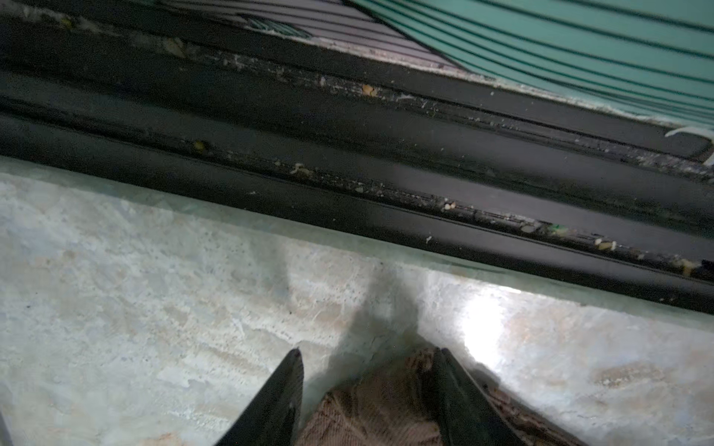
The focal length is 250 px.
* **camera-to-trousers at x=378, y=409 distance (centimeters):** 10.6
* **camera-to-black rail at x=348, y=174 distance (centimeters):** 11.2
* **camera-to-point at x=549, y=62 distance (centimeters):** 9.1
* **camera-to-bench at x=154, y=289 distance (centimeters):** 11.5
